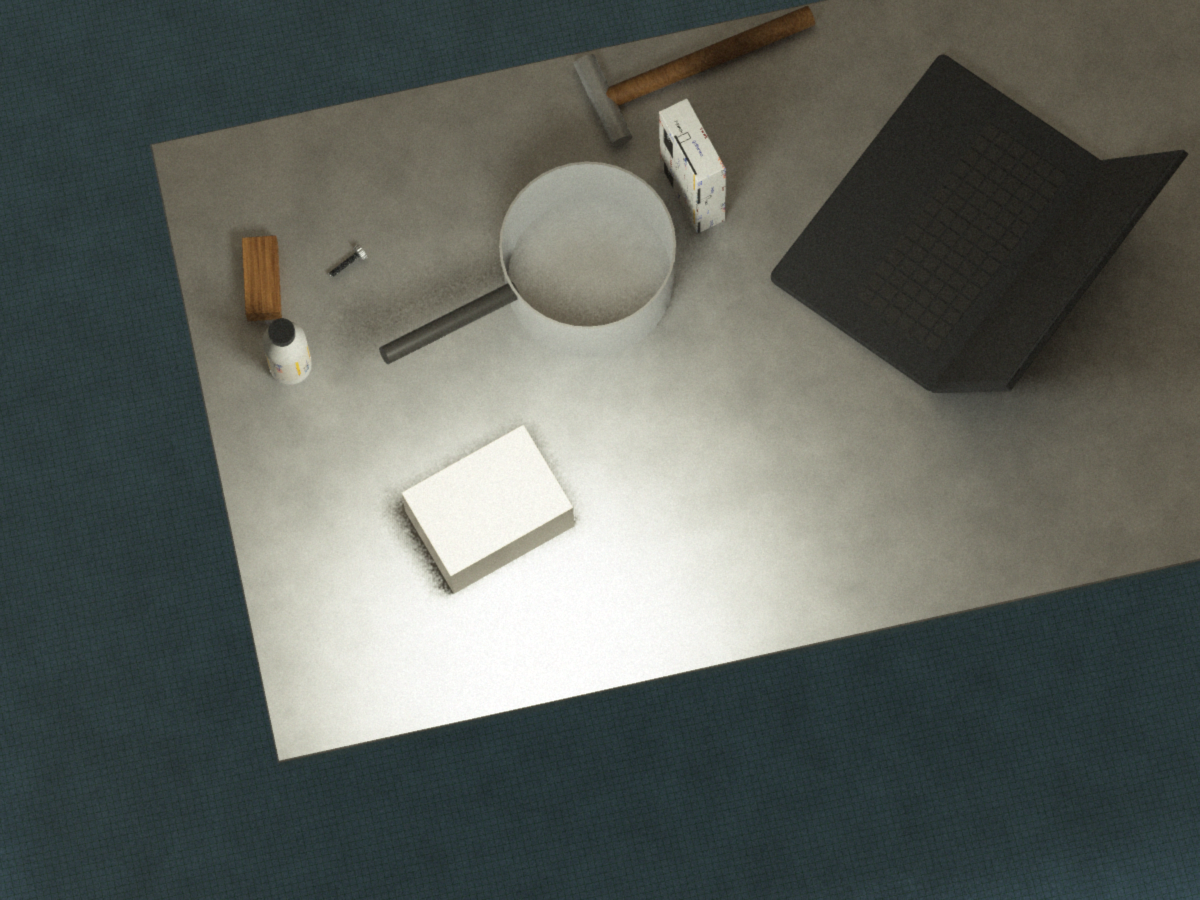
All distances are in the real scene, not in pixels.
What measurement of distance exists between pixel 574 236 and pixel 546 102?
17.0 cm

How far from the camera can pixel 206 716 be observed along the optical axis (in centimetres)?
627.9

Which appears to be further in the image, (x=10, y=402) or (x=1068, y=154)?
(x=10, y=402)

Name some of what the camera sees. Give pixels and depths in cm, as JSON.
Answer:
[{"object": "laptop", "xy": [966, 234], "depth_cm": 558.5}, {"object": "bottle", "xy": [287, 351], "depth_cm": 546.7}]

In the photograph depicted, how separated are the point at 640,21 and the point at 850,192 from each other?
39.52 inches

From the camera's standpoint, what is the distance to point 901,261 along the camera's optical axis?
5.578 meters

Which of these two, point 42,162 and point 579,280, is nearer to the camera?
point 579,280

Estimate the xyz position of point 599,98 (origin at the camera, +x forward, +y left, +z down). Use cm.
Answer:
(562.6, 0.1, -40.8)

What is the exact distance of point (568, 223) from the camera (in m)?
5.607

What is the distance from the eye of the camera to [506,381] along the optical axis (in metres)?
5.559

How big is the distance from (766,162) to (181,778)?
122.7 cm

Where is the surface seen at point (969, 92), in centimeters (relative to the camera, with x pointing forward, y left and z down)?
(563.4, -42.9, -41.5)

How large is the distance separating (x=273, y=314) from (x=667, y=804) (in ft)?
3.335

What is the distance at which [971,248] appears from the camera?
5.580 meters

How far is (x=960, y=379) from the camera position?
5.469 metres

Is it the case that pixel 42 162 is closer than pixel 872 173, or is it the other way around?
pixel 872 173

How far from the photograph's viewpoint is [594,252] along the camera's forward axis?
5596 millimetres

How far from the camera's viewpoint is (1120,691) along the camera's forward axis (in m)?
6.265
